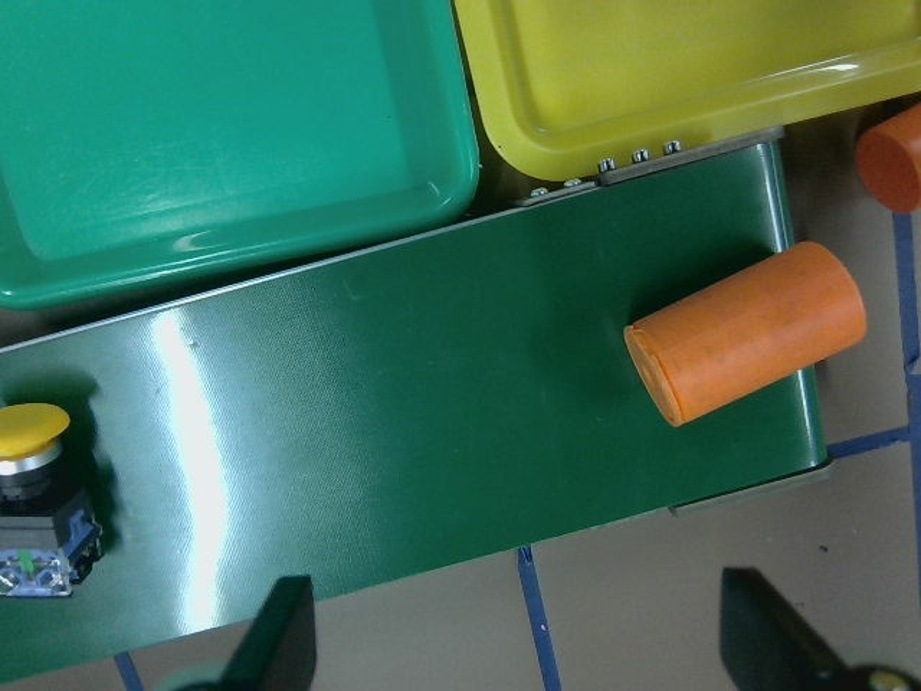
> From the camera's view, does the yellow button at (30,425) add to the count of things on the gripper's left side?
Yes
> When the orange cylinder at (785,313) is pulled away from the yellow button at (30,425), which side of the orange cylinder at (785,313) goes last, left or right?
Left
> Would turning the camera left swing it toward or away from the orange cylinder at (785,313)?
Away from
